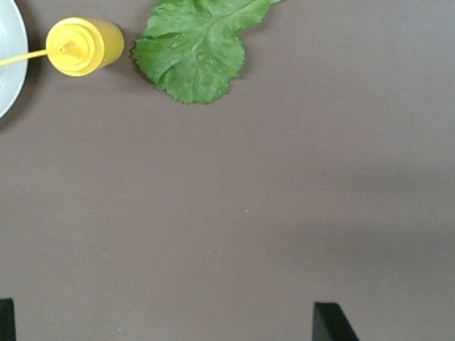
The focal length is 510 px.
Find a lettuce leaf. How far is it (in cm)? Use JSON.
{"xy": [191, 53], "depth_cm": 54.3}
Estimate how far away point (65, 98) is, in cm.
56.6
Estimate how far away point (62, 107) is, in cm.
56.7
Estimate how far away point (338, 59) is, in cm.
55.7
